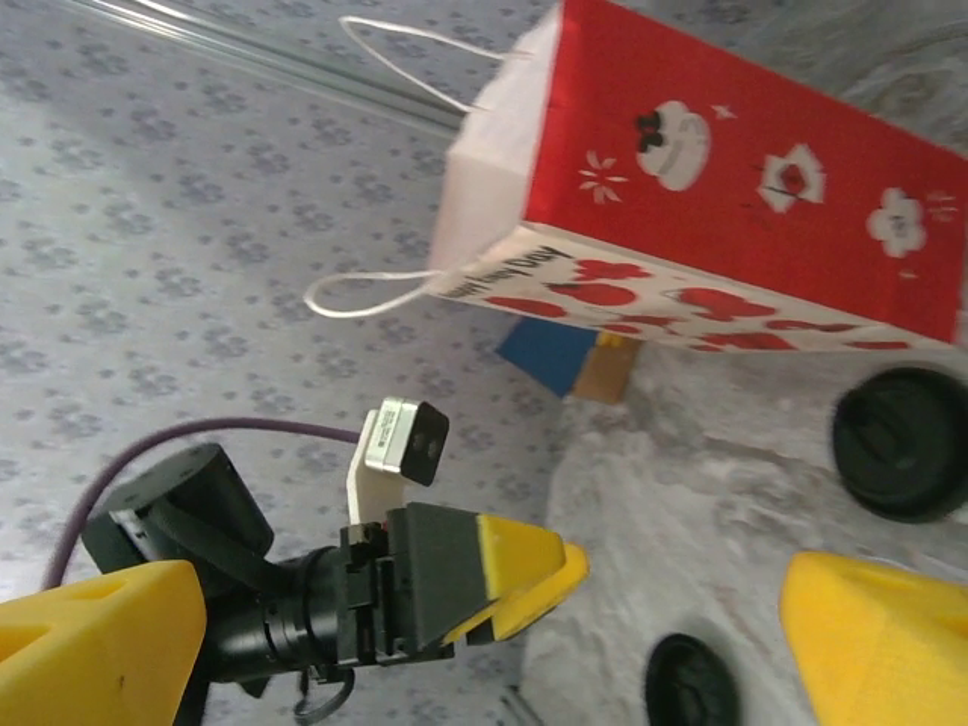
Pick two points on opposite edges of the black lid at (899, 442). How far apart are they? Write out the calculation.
True span ≈ 8.7 cm
Edges: (899, 368), (899, 519)
Span in the image = 519 - 368 = 151 px
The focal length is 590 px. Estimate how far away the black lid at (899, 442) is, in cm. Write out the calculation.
Distance = focal length · true span / span in the image = 590 · 8.7 / 151 = 34.0 cm
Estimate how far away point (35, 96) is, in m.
0.643
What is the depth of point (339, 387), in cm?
72.9
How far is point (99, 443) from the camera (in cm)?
63.8
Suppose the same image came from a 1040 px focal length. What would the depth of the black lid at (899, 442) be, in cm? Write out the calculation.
Distance = focal length · true span / span in the image = 1040 · 8.7 / 151 = 59.9 cm
